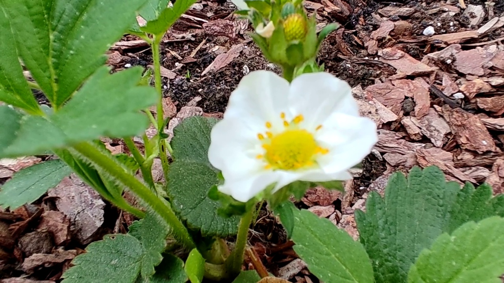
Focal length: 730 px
How wide is the yellow flower center where the fingers would close on it? [cm] From the image, the width of the yellow flower center is estimated at 1.1 centimetres.
What width must the gripper clear to close on the flower petal at [320, 98]? [cm] Measured across, the flower petal at [320, 98] comes to 1.3 centimetres.
Say the depth of the flower stem at [160, 102]. [cm] Relative to the camera, the flower stem at [160, 102] sits at a depth of 19.8 centimetres.
Given the green serrated leaf at [196, 179] and the flower petal at [320, 98], return the one farther from the camera. When the green serrated leaf at [196, 179] and the flower petal at [320, 98] are compared by camera distance, the farther is the green serrated leaf.
